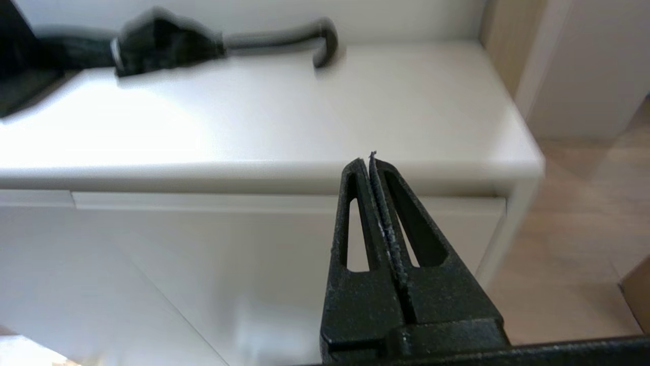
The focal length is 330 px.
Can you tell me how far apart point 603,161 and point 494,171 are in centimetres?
155.1

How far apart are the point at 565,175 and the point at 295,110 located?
4.928 feet

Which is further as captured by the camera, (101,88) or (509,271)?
(509,271)

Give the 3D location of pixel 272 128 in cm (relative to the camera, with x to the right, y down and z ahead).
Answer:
(-5.9, -6.1, 36.8)

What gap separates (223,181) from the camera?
361mm

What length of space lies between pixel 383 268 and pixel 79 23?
0.66 m

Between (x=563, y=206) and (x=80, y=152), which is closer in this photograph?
(x=80, y=152)

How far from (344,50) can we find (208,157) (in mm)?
247

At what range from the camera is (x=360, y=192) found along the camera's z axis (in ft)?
0.35

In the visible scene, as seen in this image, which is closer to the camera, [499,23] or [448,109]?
[448,109]

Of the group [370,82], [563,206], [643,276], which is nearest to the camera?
[370,82]

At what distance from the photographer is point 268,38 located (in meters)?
0.49

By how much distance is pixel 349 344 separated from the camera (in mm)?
66

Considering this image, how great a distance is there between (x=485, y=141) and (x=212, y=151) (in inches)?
11.25

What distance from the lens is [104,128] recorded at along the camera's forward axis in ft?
1.29

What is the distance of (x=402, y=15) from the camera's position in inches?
18.75

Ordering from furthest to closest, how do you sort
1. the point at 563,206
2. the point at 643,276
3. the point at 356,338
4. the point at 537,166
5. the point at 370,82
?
the point at 563,206, the point at 643,276, the point at 370,82, the point at 537,166, the point at 356,338

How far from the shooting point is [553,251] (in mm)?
1182

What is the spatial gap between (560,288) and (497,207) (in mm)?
998

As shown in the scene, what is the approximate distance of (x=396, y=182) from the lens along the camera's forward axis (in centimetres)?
11.1

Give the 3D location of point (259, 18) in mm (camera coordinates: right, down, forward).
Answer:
(-102, -256, 503)

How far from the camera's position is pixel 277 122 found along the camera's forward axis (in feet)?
1.22

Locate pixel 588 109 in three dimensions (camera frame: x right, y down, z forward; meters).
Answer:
(1.184, -0.329, 1.431)
